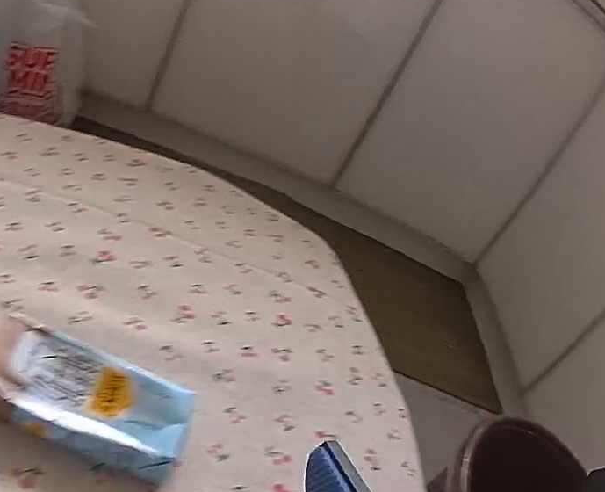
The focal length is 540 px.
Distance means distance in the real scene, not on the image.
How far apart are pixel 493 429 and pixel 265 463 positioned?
0.764ft

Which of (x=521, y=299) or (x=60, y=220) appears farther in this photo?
(x=521, y=299)

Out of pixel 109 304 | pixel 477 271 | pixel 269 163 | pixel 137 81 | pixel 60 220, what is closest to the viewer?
pixel 109 304

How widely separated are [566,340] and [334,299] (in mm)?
608

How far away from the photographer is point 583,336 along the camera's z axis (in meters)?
0.859

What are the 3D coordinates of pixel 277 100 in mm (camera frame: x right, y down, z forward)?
(-39, -279, 1023)

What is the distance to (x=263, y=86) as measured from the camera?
1.005 m

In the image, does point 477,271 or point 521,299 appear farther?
point 477,271

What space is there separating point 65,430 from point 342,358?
0.256 m

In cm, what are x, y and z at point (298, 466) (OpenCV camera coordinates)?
(0.3, 14.6, 34.4)

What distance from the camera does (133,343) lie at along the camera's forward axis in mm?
346

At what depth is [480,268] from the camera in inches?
48.51

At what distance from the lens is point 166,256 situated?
433mm

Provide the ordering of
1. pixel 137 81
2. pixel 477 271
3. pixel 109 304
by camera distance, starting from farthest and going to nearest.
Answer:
pixel 477 271
pixel 137 81
pixel 109 304

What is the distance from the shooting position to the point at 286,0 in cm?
91.0

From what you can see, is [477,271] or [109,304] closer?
[109,304]

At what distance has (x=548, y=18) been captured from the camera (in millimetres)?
929

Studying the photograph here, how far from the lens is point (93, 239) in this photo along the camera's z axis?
0.405 metres

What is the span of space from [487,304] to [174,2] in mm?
887

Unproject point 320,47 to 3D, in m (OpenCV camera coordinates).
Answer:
(0.050, -0.367, 0.965)

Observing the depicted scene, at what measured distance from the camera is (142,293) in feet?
1.274

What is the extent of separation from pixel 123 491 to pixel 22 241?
0.206 meters

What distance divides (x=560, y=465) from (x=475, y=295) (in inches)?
30.17
